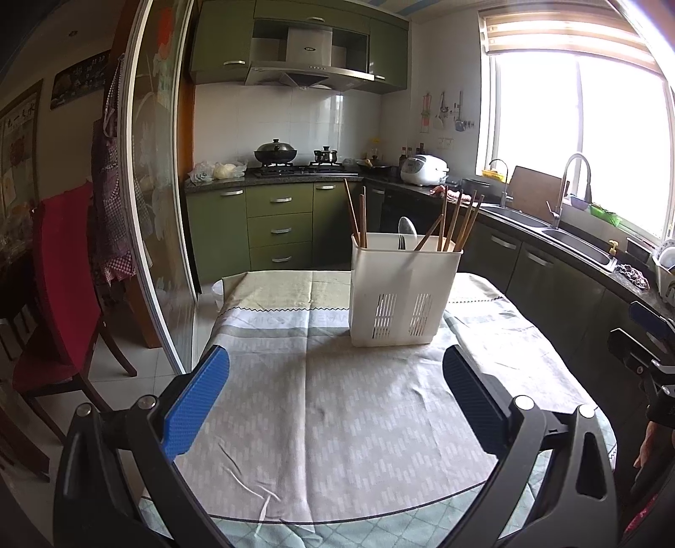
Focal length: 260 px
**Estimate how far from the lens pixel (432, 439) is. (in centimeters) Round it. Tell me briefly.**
Pixel (432, 439) sits about 23cm away.

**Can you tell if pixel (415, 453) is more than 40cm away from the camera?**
No.

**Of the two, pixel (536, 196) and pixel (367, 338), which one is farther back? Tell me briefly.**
It would be pixel (536, 196).

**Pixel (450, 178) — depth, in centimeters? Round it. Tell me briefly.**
Roughly 162cm from the viewpoint.

